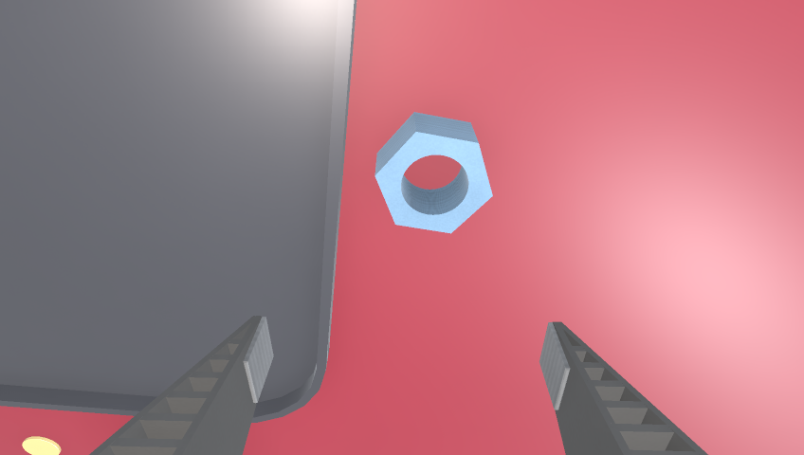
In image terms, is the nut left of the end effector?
no
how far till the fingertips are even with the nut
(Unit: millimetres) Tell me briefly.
63 mm along the approach axis.
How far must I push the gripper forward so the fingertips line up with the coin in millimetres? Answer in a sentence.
It's 72 mm.
